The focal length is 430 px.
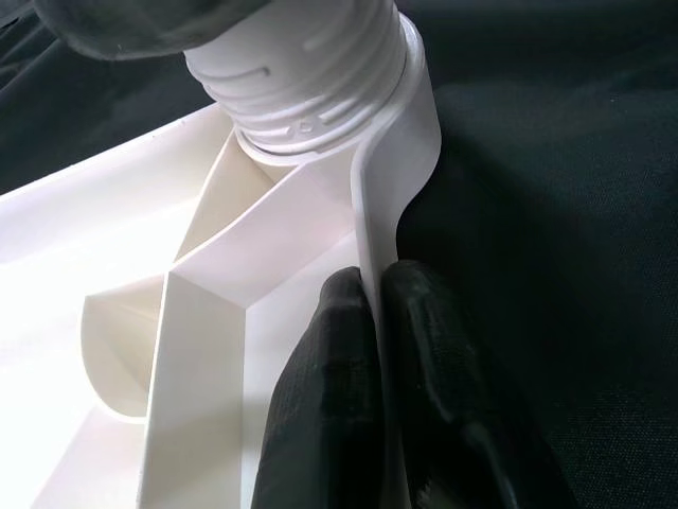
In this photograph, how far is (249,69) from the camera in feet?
0.288

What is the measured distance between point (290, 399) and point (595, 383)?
68 millimetres

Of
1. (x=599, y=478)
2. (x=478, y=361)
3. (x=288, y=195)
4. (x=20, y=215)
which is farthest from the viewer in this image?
(x=20, y=215)

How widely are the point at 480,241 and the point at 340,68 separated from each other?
57 millimetres

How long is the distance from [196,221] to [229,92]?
5.8 centimetres

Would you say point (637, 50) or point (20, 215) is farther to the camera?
point (20, 215)

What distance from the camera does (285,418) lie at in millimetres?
61

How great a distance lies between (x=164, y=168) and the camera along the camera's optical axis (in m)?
0.159

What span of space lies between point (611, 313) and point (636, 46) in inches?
3.22

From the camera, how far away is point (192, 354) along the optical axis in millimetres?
124

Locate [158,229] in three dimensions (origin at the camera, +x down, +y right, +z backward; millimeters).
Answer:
(-10, -79, -184)

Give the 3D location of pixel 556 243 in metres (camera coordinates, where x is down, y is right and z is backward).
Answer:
(-0.002, 0.054, -0.109)

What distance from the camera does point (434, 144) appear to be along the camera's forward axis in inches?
5.12

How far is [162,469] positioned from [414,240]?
0.085 m

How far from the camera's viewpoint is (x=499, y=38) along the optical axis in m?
0.143

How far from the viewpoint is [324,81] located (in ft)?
0.308

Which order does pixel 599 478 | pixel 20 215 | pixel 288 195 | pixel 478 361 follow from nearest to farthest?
pixel 478 361, pixel 599 478, pixel 288 195, pixel 20 215

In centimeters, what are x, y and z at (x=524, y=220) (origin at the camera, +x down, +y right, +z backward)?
(-0.8, 4.8, -11.5)

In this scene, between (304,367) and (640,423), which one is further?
(640,423)

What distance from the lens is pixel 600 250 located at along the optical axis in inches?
4.12

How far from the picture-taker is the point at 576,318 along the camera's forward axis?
9.9cm

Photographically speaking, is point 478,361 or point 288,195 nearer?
point 478,361
